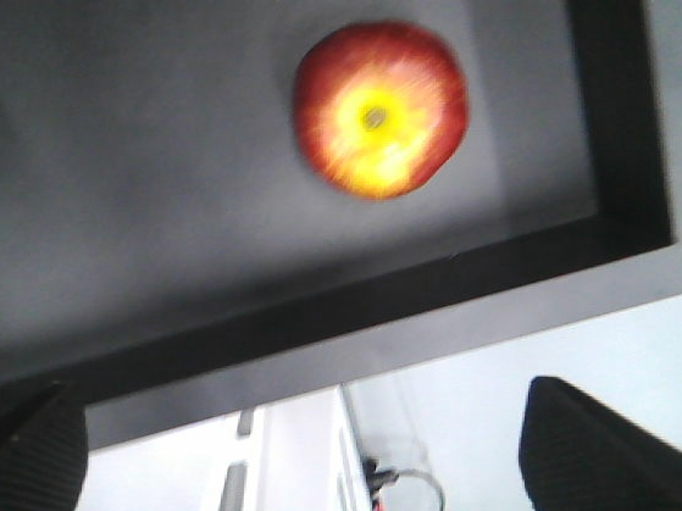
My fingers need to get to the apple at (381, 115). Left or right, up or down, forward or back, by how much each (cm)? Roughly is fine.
Right: 3 cm; up: 4 cm; forward: 14 cm.
